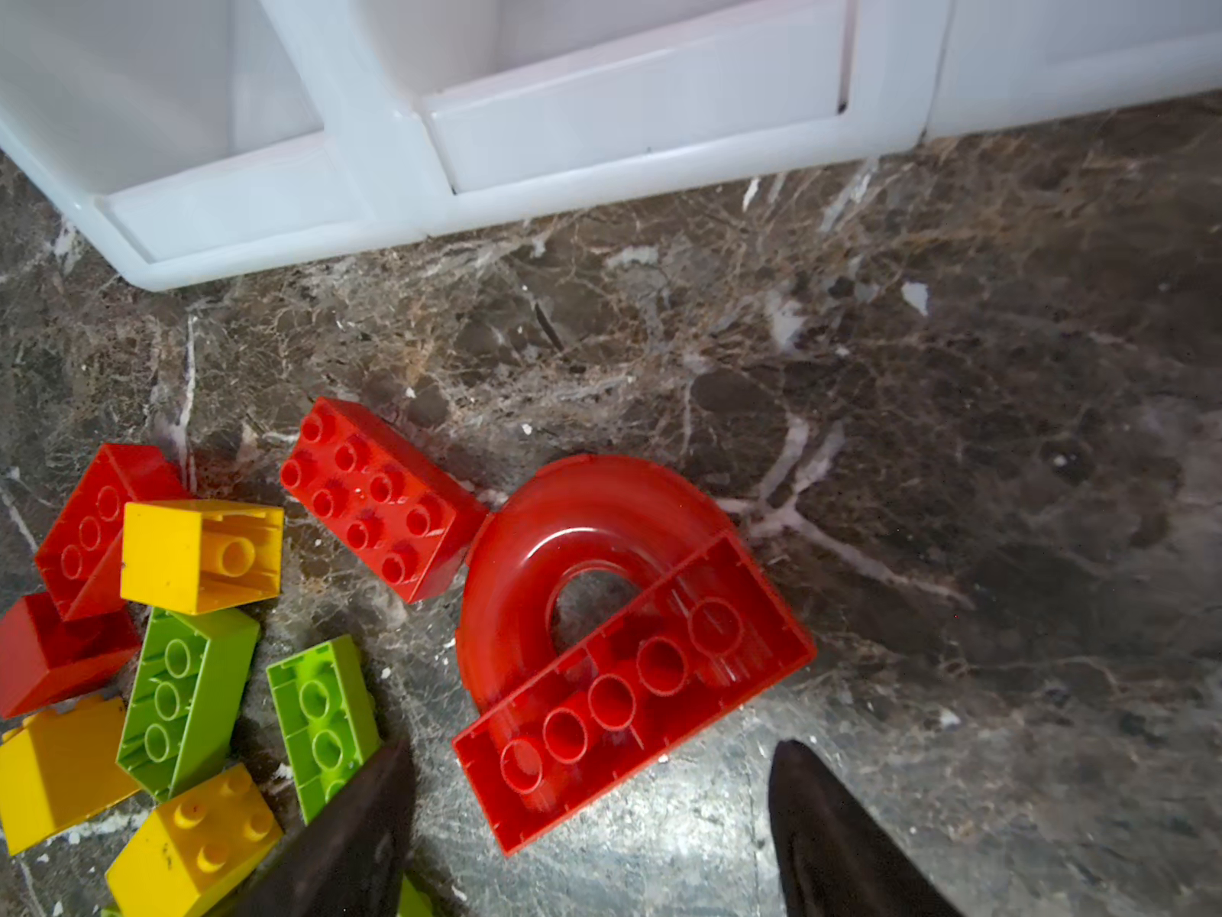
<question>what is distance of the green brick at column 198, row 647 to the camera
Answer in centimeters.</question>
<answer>approx. 18.5 cm</answer>
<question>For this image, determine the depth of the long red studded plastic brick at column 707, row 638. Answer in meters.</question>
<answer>approx. 0.121 m</answer>
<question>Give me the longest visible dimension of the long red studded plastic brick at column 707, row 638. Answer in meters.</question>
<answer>approx. 0.093 m</answer>
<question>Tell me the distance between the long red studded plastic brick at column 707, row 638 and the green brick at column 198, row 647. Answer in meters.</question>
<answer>approx. 0.181 m</answer>
